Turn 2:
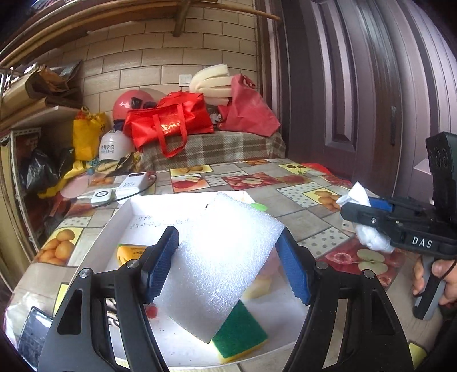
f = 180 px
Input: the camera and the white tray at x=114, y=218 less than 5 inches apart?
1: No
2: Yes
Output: 1
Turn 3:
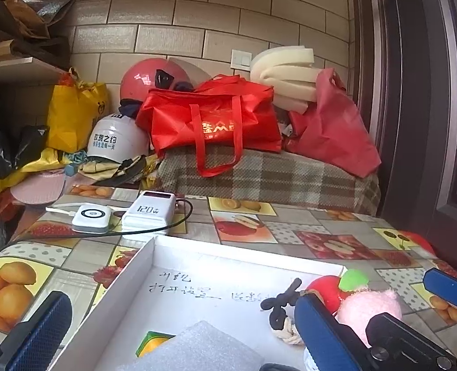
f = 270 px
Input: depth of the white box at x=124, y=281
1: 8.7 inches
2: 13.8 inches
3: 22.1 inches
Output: 1
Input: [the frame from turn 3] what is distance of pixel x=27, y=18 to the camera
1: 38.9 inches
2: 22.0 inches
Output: 2
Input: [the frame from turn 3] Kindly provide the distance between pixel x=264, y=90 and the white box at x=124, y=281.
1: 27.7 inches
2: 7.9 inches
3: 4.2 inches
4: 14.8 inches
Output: 1
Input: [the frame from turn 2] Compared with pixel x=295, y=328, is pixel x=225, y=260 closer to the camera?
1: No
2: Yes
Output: 2
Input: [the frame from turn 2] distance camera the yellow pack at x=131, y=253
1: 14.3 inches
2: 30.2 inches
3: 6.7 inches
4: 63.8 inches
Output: 3
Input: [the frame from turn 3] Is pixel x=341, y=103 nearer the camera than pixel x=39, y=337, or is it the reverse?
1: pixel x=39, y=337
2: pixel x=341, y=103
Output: 1
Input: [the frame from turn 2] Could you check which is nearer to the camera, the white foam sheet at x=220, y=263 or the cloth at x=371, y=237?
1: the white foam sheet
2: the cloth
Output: 1
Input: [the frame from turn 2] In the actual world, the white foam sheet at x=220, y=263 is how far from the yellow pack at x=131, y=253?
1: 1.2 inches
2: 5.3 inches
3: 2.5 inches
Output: 2
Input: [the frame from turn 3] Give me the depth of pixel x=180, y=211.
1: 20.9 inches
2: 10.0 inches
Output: 1
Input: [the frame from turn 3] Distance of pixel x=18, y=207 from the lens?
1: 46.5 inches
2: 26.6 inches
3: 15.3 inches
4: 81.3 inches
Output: 2
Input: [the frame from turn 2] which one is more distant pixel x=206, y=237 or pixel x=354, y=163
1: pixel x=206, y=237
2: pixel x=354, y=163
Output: 2
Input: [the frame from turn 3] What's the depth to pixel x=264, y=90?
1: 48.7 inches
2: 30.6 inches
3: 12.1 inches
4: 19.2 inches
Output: 2
